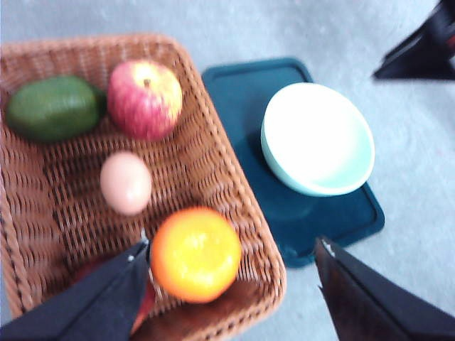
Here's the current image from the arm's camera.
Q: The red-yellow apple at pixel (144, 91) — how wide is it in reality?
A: ~2.6 in
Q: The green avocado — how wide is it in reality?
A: ~2.1 in
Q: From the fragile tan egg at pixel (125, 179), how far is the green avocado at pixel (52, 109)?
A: ~3.3 in
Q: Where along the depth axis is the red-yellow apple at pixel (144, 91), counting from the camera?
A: ~11.3 in
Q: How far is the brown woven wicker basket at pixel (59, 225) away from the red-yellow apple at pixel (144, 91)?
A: ~5.6 in
